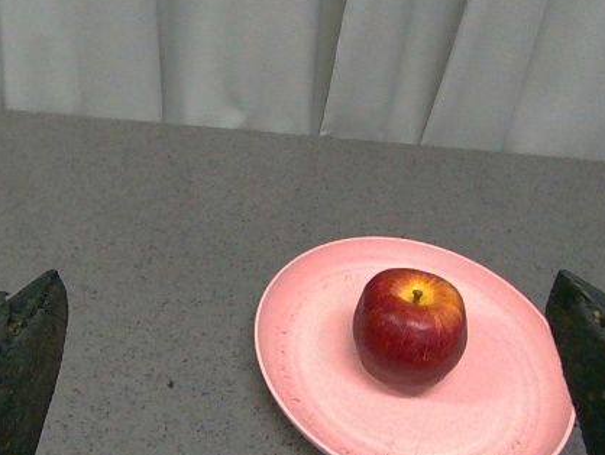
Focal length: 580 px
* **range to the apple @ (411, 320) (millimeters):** 371
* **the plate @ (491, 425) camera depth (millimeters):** 389
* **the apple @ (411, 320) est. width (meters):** 0.07
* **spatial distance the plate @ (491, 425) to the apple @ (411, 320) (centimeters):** 10
